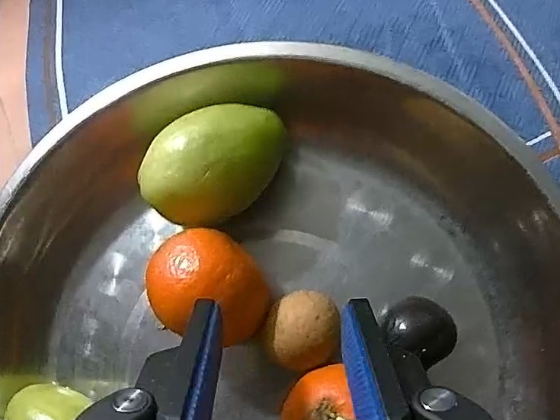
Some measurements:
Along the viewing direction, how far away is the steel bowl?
17 centimetres.
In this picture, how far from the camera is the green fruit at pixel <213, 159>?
15 centimetres.
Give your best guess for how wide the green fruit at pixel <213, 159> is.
5 centimetres.
